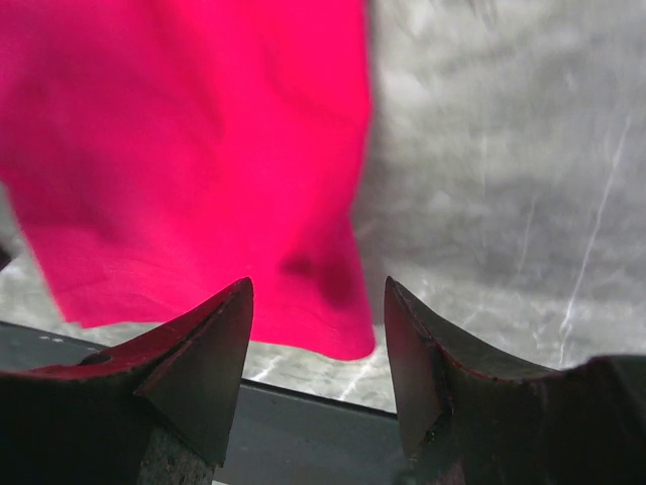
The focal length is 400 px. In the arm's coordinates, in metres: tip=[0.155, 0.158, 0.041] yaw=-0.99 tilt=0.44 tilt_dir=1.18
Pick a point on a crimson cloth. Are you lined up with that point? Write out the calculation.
Crimson cloth: pixel (183, 136)
Spot straight below the gripper: (335, 253)
Gap right in the picture ≈ -0.067 m
Gap up in the picture ≈ 0.046 m
Picture right, in the arm's axes = (cos(yaw), sin(yaw)) = (cos(-0.99), sin(-0.99)) = (0.549, -0.836)
Picture up, in the arm's axes = (-sin(yaw), cos(yaw)) = (0.836, 0.549)
Move = gap right * picture right + gap up * picture up = -0.067 * (0.549, -0.836) + 0.046 * (0.836, 0.549) = (0.002, 0.081) m
Goal = tip + move = (0.155, 0.158) + (0.002, 0.081) = (0.157, 0.239) m
Distance to move = sqrt(0.002^2 + 0.081^2) = 0.081 m
Lined up (within 0.02 m)? 0.081 >= 0.02, so no
